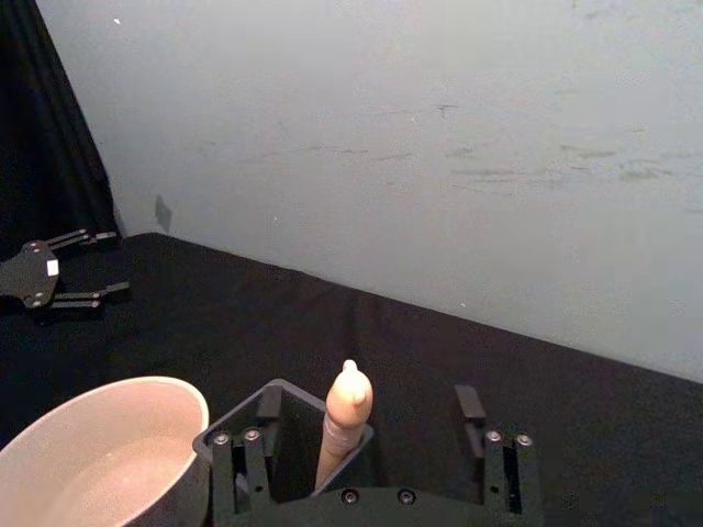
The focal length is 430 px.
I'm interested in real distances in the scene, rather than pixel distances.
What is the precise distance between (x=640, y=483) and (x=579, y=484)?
39mm

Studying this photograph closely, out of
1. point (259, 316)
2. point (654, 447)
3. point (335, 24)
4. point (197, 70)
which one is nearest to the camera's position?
point (654, 447)

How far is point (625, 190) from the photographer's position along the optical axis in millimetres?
333

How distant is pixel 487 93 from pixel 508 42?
42 millimetres

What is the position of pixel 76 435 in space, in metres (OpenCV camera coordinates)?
(-0.191, 0.120, 0.300)

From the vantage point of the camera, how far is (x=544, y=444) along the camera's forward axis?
0.322 meters

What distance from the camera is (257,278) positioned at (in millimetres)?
622

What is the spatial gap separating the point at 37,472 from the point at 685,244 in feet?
1.578

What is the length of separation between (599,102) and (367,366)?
0.298 m

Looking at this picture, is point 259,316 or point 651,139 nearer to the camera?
point 651,139

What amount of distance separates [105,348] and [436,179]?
1.387 feet

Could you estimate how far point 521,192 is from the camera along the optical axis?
1.264 ft

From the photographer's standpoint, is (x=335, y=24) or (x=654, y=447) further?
(x=335, y=24)

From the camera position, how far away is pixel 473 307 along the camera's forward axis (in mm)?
467

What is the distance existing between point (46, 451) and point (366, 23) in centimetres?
43.7

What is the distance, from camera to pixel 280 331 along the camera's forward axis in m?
0.497

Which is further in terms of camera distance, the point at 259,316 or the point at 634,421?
the point at 259,316

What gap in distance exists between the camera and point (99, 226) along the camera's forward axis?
95.7cm

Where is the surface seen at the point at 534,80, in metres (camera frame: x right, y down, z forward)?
(0.148, -0.146, 0.342)

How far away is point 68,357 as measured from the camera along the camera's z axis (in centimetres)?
49.6

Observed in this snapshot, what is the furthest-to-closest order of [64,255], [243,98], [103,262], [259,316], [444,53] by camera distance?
[103,262] > [243,98] > [259,316] > [64,255] > [444,53]

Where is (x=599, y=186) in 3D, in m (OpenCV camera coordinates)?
(0.200, -0.062, 0.344)

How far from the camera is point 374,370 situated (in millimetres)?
421
